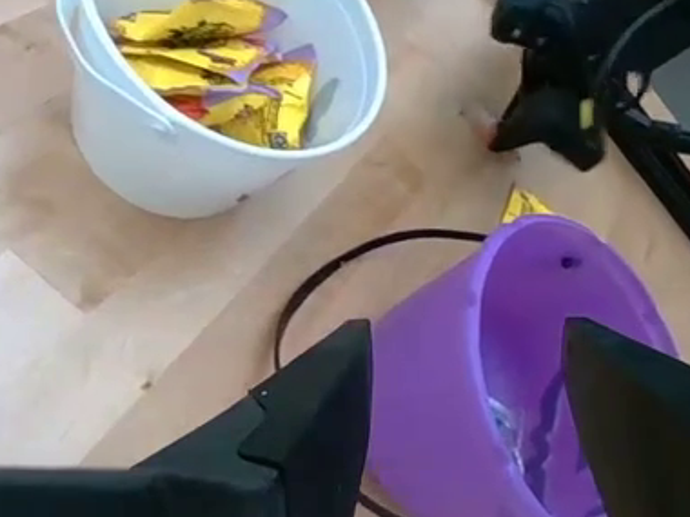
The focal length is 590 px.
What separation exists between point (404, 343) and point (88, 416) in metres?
0.157

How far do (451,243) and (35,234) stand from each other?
0.282m

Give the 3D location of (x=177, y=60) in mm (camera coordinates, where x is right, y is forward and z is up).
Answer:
(-83, 304, 100)

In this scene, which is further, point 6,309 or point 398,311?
point 398,311

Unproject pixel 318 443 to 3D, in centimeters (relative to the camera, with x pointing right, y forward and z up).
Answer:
(-0.3, 7.1, -2.2)

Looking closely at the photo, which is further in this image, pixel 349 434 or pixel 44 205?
pixel 44 205

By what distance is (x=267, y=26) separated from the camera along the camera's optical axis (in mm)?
339

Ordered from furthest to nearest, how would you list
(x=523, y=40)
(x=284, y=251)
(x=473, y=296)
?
(x=523, y=40) > (x=284, y=251) > (x=473, y=296)

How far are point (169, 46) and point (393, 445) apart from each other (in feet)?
0.780

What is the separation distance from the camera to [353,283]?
0.399 metres

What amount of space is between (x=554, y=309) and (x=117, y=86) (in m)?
0.287

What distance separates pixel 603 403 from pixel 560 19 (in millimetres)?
395

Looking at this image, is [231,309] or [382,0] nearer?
[231,309]

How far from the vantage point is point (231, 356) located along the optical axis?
0.339 meters

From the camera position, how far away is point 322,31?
33.7 centimetres

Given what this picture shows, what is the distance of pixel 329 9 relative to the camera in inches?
12.93

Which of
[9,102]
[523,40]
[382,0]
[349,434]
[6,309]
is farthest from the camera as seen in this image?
[382,0]

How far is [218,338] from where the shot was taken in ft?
1.110

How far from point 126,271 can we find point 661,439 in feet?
0.983

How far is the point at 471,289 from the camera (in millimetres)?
266

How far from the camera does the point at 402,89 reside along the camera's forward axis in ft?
1.608

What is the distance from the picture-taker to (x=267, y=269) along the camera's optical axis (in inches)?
14.51

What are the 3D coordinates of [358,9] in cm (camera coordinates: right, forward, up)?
(0.8, 31.8, 13.5)
